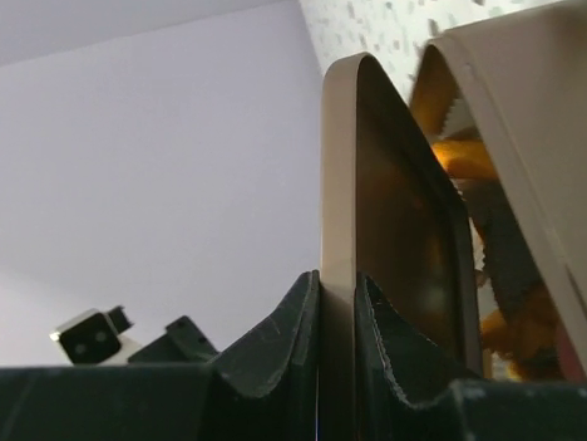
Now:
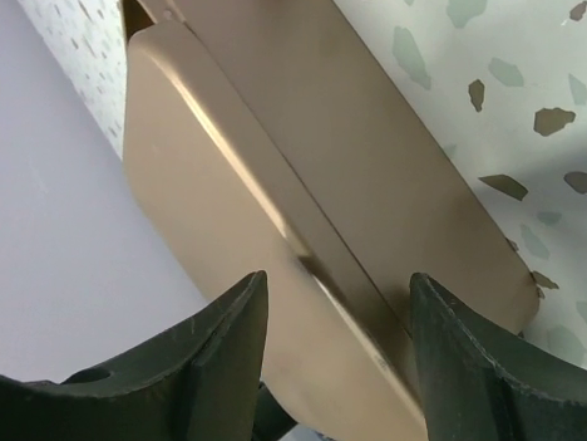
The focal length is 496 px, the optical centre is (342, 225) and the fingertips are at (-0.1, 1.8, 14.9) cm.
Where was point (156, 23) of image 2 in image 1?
[453, 74]
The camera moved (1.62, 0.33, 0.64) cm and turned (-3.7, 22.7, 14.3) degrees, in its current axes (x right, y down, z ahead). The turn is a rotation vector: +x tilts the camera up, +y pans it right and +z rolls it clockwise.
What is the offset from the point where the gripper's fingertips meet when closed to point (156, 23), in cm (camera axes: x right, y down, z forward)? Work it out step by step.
Match in image 1: (453, 74)
Lens distortion: small
With the camera's turn undone = (453, 74) rotated by (3.7, -22.7, -14.3) degrees = (210, 39)
Parallax in x = 210 - 156 = 54 px
Pixels from centre = 210 - 342 = -132 px
Depth = (focal length · move right - pixels from centre · move ahead) / parallax = (496 · 1.62 - (-132) · 0.64) / 54 = (803.52 - (-84.48)) / 54 = 888 / 54 = 16.4 cm
Right of the camera = (x - centre x) · depth / focal length = (156 - 342) · 16.4 / 496 = -6.1 cm
Down from the camera = (y - centre y) · depth / focal length = (23 - 225) · 16.4 / 496 = -6.7 cm
From the fingertips = (right, down, depth) - fingertips = (-6.1, -6.7, 16.4) - (-0.1, 1.8, 14.9) = (-6.0, -8.5, 1.5) cm
Between the fingers? no
